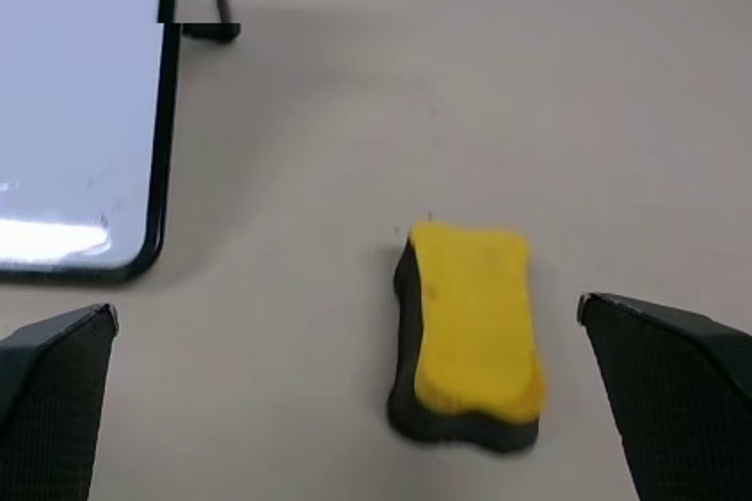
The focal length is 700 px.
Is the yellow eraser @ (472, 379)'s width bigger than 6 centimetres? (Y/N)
N

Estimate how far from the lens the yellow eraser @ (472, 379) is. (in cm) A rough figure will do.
Approximately 17 centimetres

